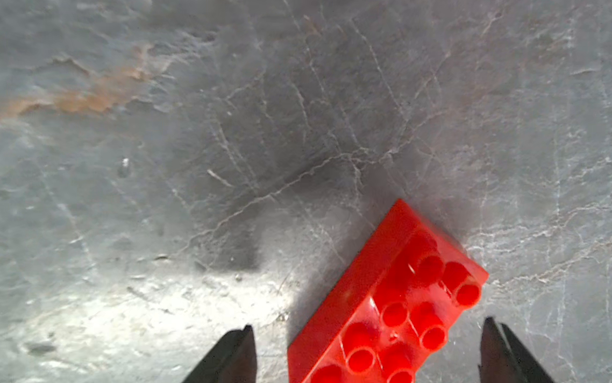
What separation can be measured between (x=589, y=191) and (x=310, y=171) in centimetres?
11.1

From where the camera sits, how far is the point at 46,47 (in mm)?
99

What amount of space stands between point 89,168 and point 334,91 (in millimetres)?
70

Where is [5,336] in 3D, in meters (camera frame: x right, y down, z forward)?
(-0.084, 0.038, 0.123)

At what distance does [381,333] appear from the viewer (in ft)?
0.369

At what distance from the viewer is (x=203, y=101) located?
0.106 meters

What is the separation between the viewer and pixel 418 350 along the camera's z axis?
11.5 centimetres

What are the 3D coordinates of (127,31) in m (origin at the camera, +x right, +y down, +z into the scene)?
(-0.045, -0.039, 0.099)

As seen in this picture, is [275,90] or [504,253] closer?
[275,90]

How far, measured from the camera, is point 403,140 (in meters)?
0.114

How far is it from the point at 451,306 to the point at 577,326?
0.086 metres

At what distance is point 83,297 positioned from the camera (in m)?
0.122

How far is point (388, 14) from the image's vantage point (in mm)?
102

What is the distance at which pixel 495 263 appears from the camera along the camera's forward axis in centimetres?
13.3

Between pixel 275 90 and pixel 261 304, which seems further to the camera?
pixel 261 304

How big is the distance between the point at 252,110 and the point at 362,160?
0.121 ft

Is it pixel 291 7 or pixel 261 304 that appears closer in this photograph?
pixel 291 7

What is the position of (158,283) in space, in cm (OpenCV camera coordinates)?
(-4.4, 2.5, 12.2)

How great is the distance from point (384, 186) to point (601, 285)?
0.111 m

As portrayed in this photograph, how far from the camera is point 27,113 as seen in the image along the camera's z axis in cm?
10.4

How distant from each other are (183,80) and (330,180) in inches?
1.97
